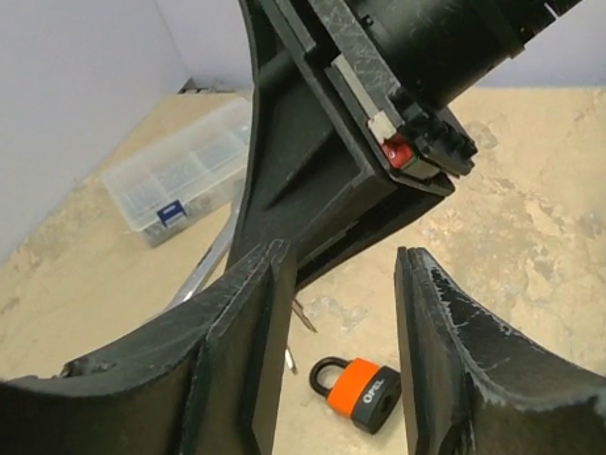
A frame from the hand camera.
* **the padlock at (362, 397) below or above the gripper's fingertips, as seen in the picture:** below
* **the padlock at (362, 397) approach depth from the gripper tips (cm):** 6.3
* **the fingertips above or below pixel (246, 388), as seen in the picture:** above
